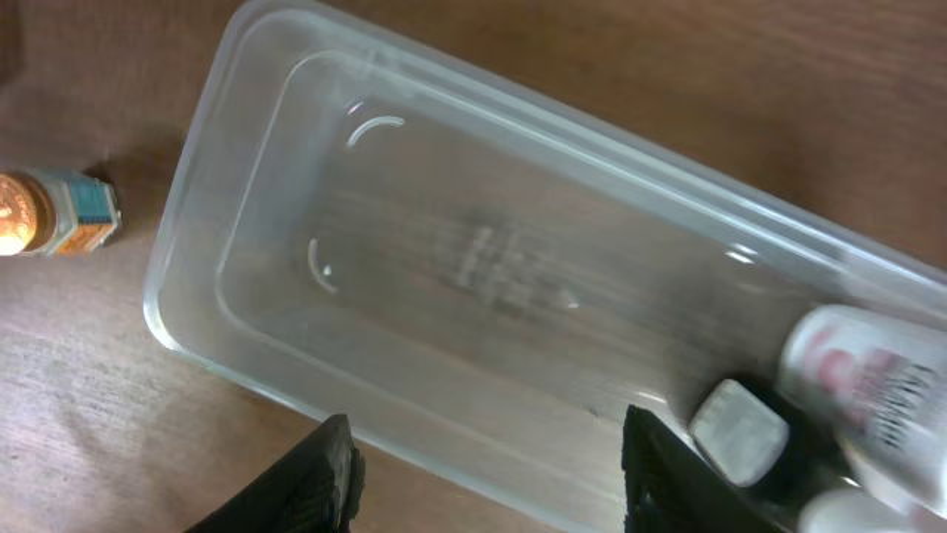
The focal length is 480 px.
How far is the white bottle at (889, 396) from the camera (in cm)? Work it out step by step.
Real span ≈ 5.6 cm
Opposite edges: (850, 447), (939, 332)
Span in the image = √((939 − 850)² + (447 − 332)²) = 145 px
Distance from the camera = focal length × real span ÷ span in the image = 480 × 5.6 ÷ 145 = 18.5 cm
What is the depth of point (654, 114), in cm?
24.7
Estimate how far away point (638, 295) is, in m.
0.26
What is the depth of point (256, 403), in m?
0.28
